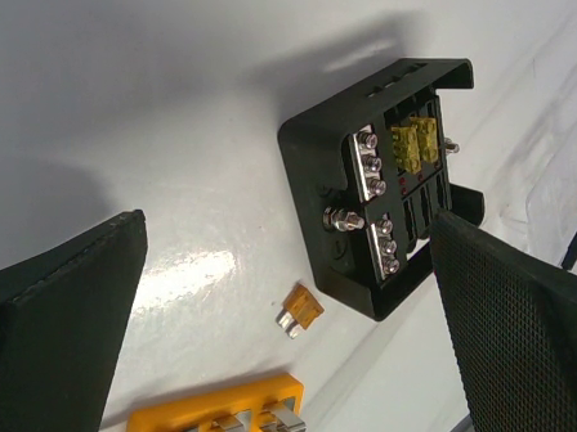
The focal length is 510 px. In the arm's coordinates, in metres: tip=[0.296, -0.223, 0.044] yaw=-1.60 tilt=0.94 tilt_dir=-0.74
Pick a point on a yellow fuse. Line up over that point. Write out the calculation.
Yellow fuse: pixel (406, 144)
Spot straight below the gripper: (200, 191)
Gap right in the picture ≈ 0.076 m
Gap up in the picture ≈ 0.011 m
Picture right, in the arm's axes = (cos(yaw), sin(yaw)) = (cos(-1.60), sin(-1.60)) = (-0.029, -1.000)
Picture up, in the arm's axes = (-sin(yaw), cos(yaw)) = (1.000, -0.029)
Move = gap right × picture right + gap up × picture up = 0.076 × (-0.029, -1.000) + 0.011 × (1.000, -0.029) = (0.009, -0.076) m
New position = tip + move = (0.296, -0.223) + (0.009, -0.076) = (0.305, -0.299) m
Distance to move = √(0.009² + (-0.076)²) = 0.077 m
Lined up before the move (within 0.02 m)? 0.077 ≥ 0.02, so no
